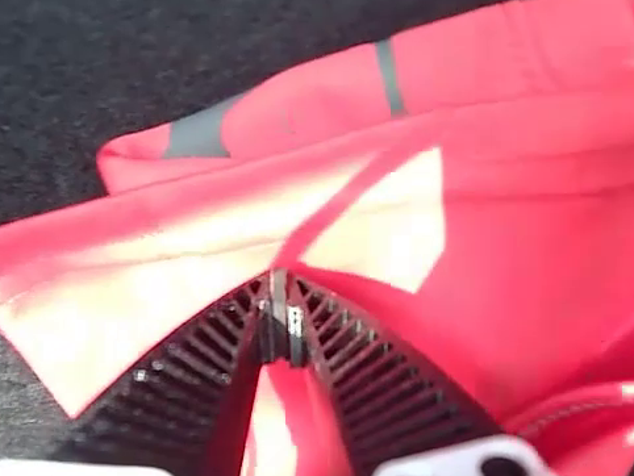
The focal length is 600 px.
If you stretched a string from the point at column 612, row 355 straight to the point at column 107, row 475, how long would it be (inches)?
Roughly 4.5 in

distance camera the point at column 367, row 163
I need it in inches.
Roughly 5.0 in

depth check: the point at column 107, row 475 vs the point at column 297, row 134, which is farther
The point at column 297, row 134

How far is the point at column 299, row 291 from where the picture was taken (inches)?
Roughly 4.9 in

